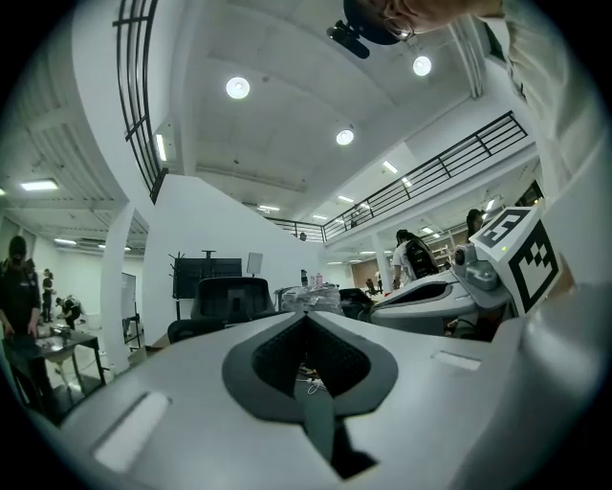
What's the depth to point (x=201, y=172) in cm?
502 cm
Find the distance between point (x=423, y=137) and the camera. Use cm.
339 cm
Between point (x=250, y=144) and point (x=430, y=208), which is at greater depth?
point (x=250, y=144)
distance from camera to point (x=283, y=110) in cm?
351 cm
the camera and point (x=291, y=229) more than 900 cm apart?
no
